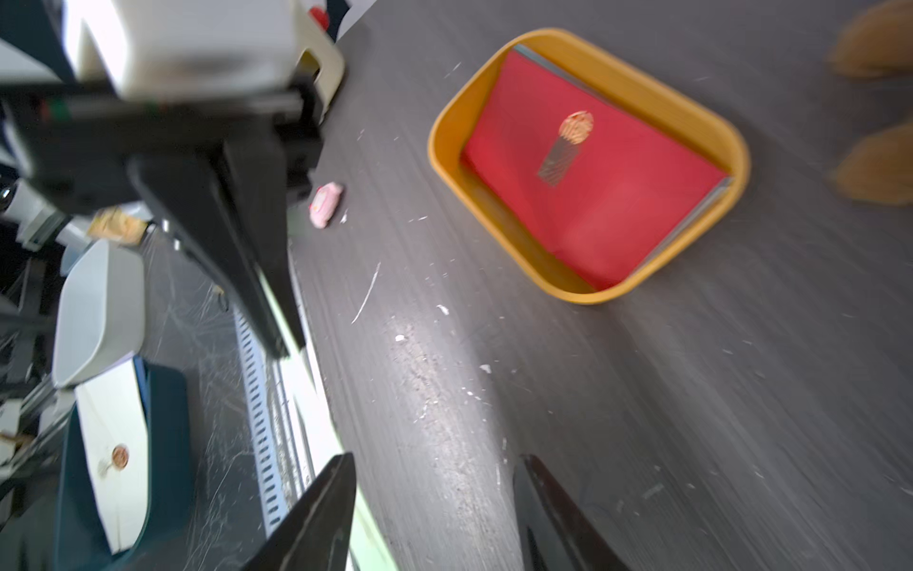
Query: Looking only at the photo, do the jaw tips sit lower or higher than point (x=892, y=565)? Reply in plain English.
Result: The jaw tips are higher in the photo.
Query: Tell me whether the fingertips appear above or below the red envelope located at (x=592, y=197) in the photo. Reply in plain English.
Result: The fingertips appear below the red envelope located at (x=592, y=197) in the photo.
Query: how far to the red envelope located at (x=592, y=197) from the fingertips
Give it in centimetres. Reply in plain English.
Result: My estimate: 23.5 cm.
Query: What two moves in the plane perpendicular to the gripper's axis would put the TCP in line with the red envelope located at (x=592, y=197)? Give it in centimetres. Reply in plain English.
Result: Move 11.8 cm to the right and 3.3 cm up.
